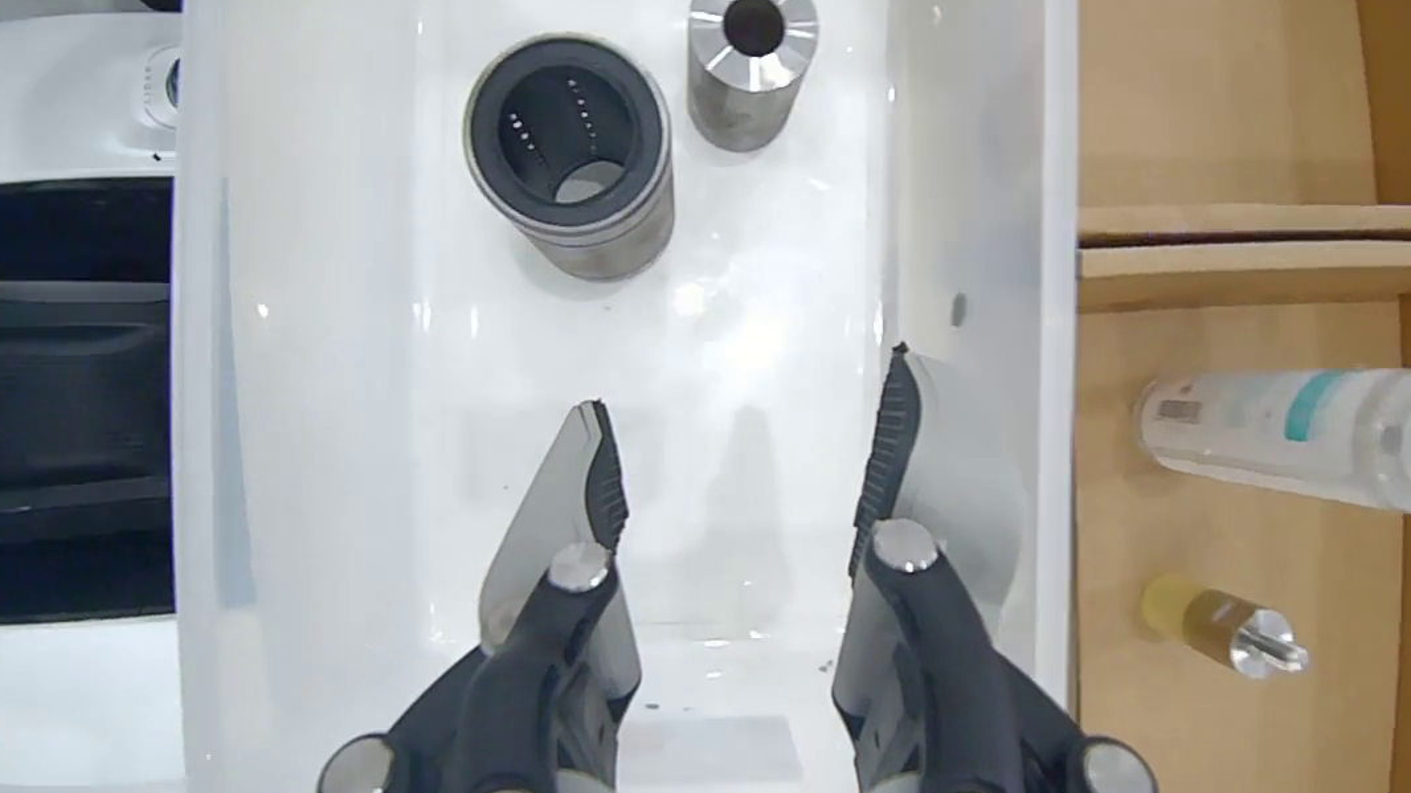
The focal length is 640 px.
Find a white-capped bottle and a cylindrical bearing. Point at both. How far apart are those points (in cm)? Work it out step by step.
White-capped bottle: pixel (1386, 438), depth ≈ 15.6 cm
Cylindrical bearing: pixel (568, 127), depth ≈ 18.9 cm
Gap across the image ≈ 24.1 cm
Depth gap = 18.9 − 15.6 = 3.3 cm
Straight-line distance = √(gap across the image² + depth gap²) = √(24.1² + 3.3²) = 24.3 cm
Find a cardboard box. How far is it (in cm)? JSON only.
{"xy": [1345, 80], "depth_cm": 25.5}
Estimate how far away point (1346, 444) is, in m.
0.164
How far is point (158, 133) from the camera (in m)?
0.401
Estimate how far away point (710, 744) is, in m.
0.177
